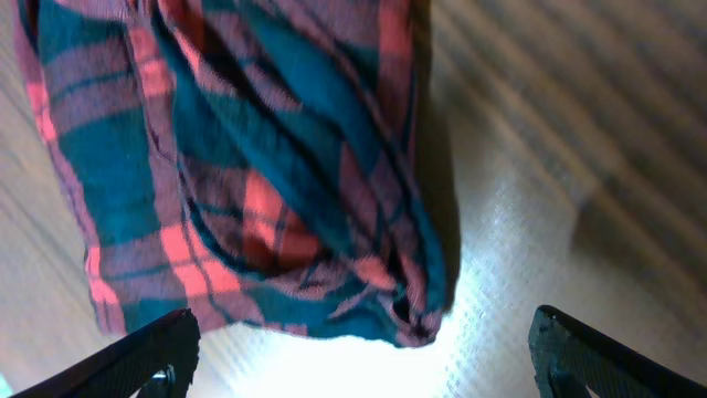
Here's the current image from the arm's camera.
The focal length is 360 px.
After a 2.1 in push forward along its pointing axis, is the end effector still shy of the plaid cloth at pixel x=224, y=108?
No

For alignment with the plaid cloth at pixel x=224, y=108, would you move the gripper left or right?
left

